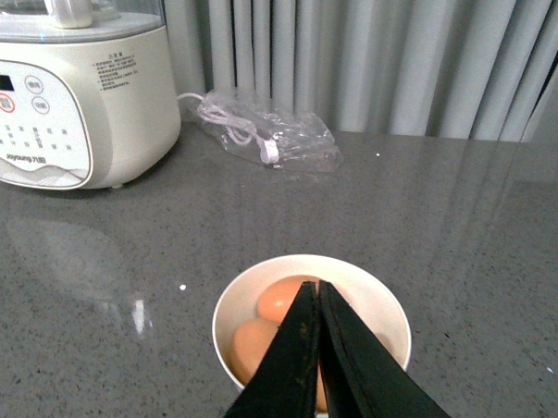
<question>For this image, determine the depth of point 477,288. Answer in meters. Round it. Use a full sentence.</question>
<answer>Point 477,288 is at a depth of 0.31 m.</answer>
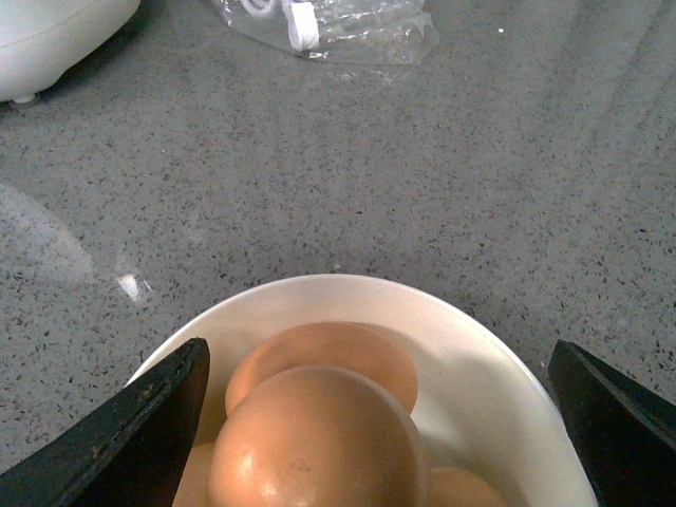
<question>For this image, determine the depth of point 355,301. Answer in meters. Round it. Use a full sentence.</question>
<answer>Point 355,301 is at a depth of 0.13 m.</answer>
